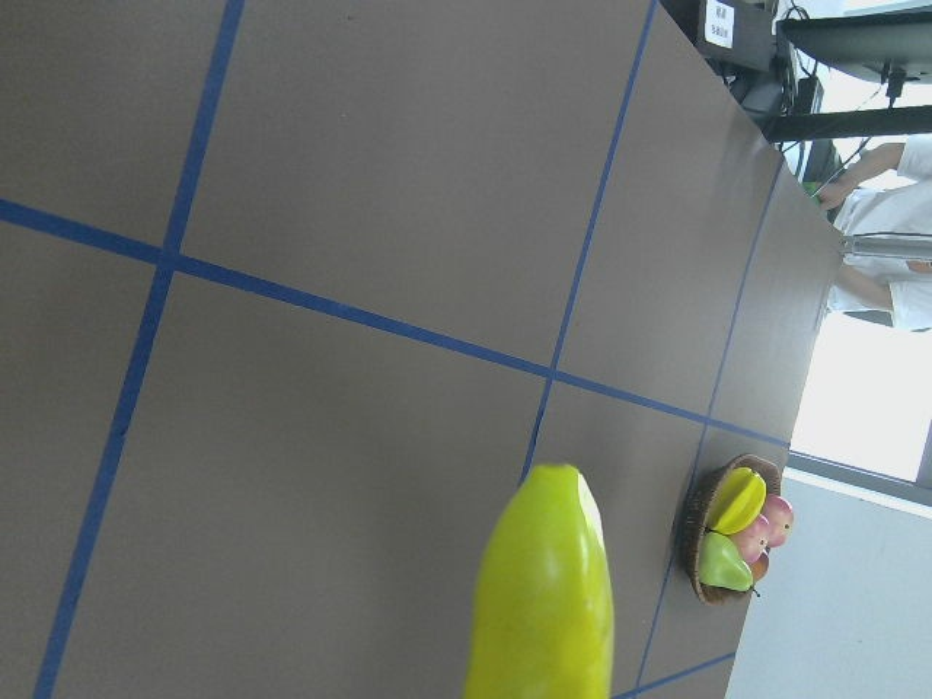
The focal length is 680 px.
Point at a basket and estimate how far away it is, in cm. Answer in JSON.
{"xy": [696, 506], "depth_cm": 94.8}
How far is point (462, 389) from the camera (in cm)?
58.4
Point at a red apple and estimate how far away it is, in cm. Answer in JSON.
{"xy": [778, 510], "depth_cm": 104.0}
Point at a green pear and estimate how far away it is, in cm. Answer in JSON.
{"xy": [723, 568], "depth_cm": 95.6}
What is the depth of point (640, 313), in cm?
77.7
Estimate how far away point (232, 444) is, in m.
0.436
